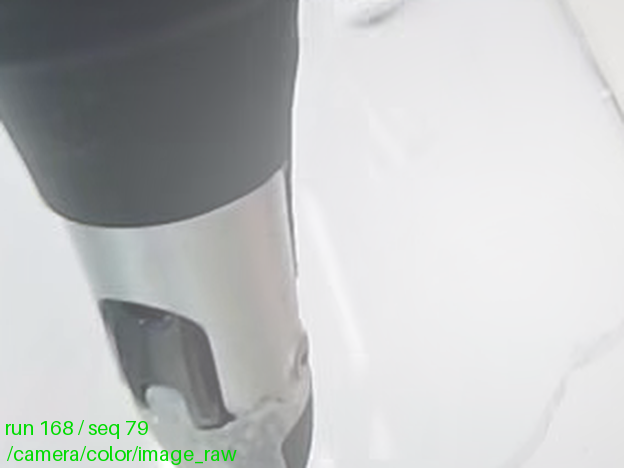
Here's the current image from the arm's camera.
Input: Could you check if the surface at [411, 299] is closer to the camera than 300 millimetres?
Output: No.
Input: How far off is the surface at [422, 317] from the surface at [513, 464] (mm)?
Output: 144 millimetres.
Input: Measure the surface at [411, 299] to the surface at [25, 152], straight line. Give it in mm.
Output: 619 millimetres.
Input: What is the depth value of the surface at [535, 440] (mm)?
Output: 601 millimetres.
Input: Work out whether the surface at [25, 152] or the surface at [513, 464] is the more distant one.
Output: The surface at [513, 464].
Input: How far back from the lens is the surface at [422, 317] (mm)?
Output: 657 millimetres.
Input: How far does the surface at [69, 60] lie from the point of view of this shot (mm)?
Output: 53 millimetres.
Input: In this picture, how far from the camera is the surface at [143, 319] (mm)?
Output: 74 millimetres.
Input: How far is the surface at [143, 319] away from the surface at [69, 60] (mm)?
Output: 32 millimetres.
